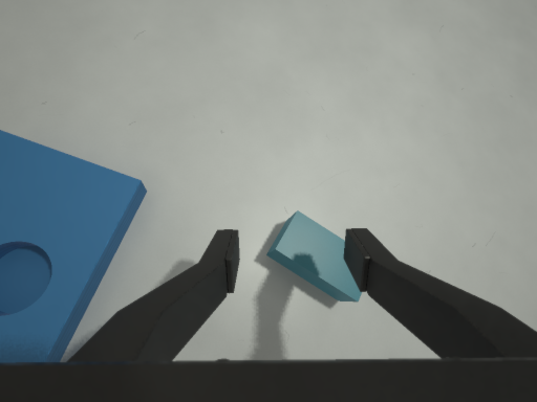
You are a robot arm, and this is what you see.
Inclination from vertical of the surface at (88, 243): 90°
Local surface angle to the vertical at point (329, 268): 90°
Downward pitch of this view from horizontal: 68°
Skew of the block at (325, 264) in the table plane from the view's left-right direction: 30°
